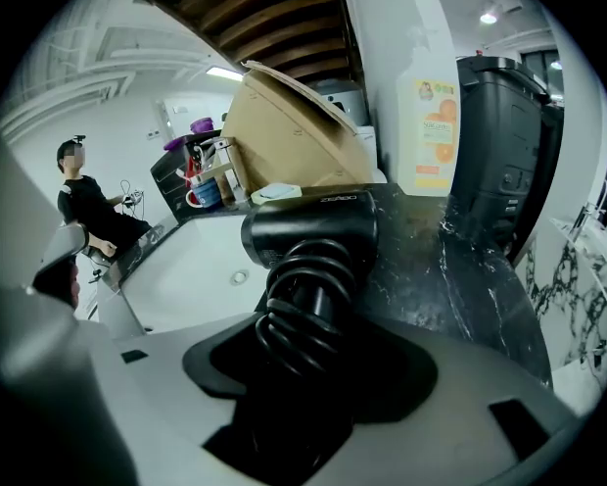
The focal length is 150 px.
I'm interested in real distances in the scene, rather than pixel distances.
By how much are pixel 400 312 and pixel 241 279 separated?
0.169 m

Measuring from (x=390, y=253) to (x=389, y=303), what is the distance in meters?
0.062

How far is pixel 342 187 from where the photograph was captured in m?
0.323

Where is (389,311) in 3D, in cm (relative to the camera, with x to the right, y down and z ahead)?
(7.0, 5.6, 10.5)

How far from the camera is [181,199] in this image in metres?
0.746

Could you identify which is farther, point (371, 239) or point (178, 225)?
point (178, 225)

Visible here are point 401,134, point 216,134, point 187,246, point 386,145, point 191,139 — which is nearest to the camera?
point 401,134

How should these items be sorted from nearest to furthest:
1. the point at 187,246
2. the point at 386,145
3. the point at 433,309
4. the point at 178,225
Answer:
the point at 433,309
the point at 187,246
the point at 178,225
the point at 386,145

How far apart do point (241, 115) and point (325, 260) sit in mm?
373

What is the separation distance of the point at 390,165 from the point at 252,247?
1316 millimetres

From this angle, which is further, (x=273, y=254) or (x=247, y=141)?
(x=247, y=141)

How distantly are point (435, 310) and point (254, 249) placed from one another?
0.170 meters

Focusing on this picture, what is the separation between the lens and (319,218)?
0.122 meters

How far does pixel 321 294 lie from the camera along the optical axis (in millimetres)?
98

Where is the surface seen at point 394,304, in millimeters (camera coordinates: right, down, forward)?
(76, 52, 108)

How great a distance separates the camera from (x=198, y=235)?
0.314 metres

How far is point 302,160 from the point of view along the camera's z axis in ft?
1.058

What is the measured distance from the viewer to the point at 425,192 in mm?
216

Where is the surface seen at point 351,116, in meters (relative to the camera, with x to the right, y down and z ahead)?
(0.380, -0.998, 0.913)

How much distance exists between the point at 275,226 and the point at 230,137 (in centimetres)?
33.9

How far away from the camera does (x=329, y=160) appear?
1.016 ft

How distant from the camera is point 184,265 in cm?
22.5
